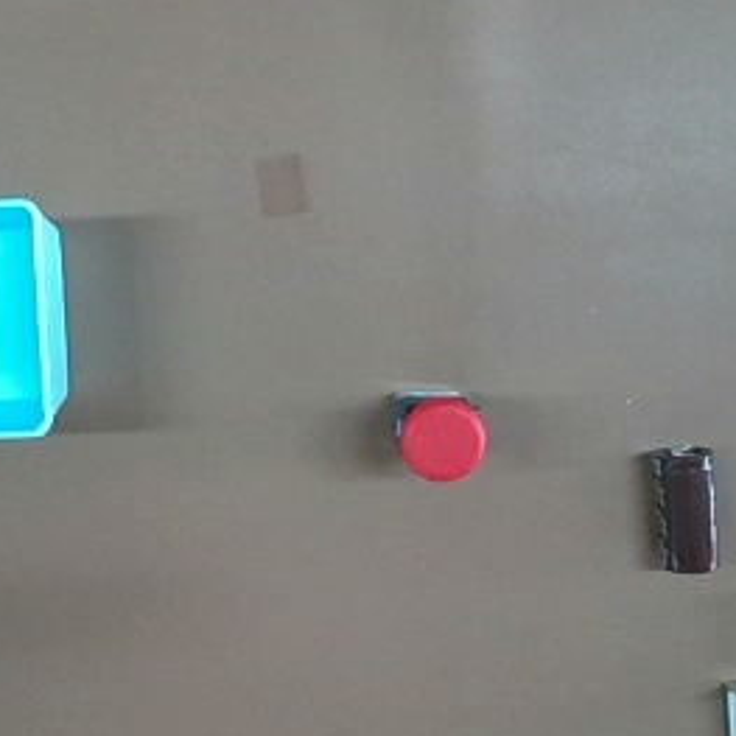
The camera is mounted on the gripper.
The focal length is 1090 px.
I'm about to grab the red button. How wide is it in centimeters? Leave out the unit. 3.8
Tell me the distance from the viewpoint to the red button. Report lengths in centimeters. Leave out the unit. 49.1
